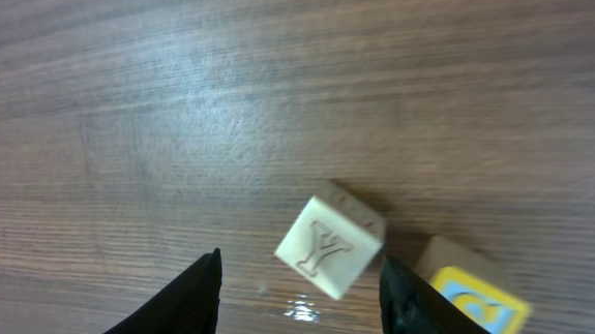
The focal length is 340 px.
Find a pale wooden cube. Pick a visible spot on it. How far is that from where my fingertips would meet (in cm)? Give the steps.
Where the fingertips would meet: at (299, 270), depth ≈ 9.5 cm
Pale wooden cube: at (331, 244), depth ≈ 12.8 cm
Ahead = object depth − fingertip depth = 12.8 − 9.5 = 3.3 cm
Right of the fingertips ≈ 1.2 cm
Down from the fingertips ≈ 0.2 cm
Distance = √(ahead² + right² + down²) = √(3.3² + 1.2² + 0.2²) = 3.5 cm
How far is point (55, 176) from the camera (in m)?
0.203
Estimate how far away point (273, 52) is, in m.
0.158
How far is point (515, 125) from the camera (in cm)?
13.4
